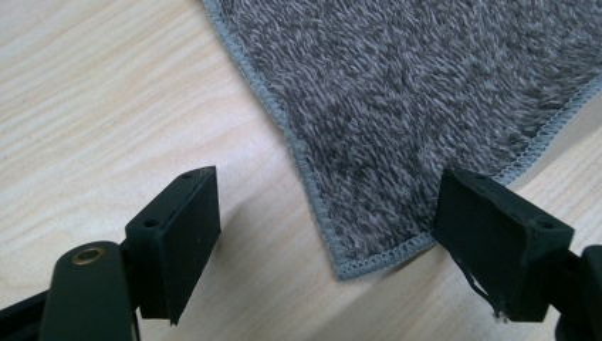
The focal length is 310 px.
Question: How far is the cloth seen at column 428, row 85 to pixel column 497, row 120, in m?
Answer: 0.026 m

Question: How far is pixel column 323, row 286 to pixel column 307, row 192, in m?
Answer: 0.031 m

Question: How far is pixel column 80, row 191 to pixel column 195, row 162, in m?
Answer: 0.044 m

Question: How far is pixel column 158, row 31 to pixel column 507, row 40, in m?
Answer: 0.151 m

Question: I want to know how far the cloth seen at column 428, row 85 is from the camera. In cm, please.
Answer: 11.0 cm

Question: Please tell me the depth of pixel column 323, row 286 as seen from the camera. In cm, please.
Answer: 10.1 cm

